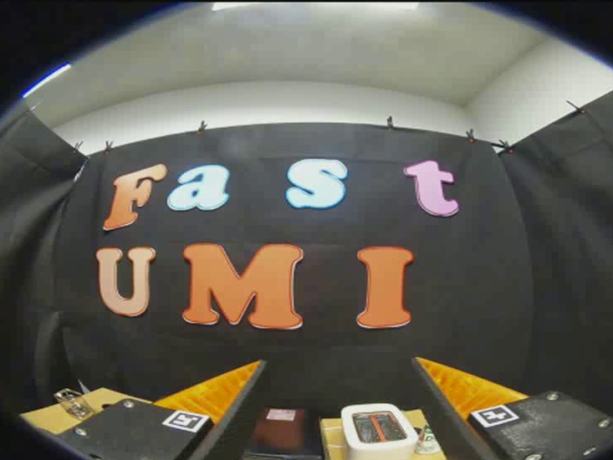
<question>closer one? the point at 421,181 / the point at 288,293</question>
<answer>the point at 288,293</answer>
<question>Estimate how far the point at 519,299 lies from the point at 293,226 in the physical scene.</question>
<answer>99.9cm</answer>
<question>So how far is the point at 288,293 from the point at 522,207?</question>
<answer>115.4cm</answer>
<question>Can you tell how far the point at 522,207 is from the camera?</question>
<answer>101.2cm</answer>
<question>Depth of the point at 228,189 from the viewer?</question>
<answer>104.9cm</answer>
